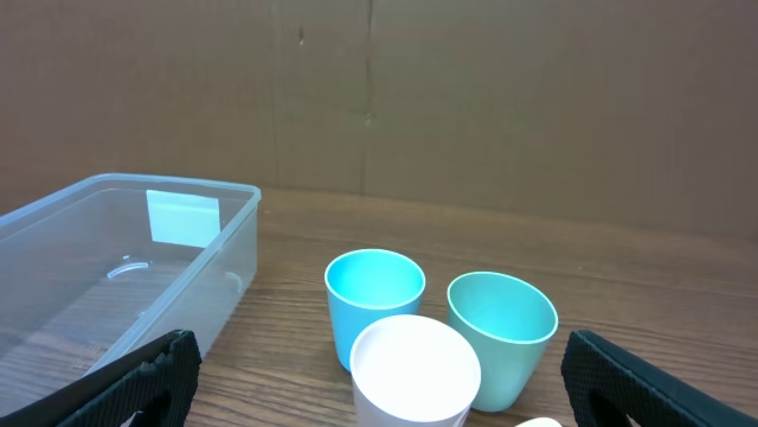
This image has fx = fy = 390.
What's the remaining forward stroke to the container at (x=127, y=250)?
Approximately 302 mm.

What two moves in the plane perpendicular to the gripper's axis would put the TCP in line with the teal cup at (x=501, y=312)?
Right by 102 mm / down by 134 mm.

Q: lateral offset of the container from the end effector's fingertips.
Left by 285 mm.

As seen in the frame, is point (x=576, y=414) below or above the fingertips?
Below.

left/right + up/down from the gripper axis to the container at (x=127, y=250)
Left by 285 mm / down by 149 mm.

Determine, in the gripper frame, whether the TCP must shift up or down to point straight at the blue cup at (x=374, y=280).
Down.

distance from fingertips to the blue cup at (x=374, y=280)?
Approximately 241 mm.

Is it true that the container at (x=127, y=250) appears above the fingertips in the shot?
Yes.

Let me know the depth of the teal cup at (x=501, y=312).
Approximately 314 mm.

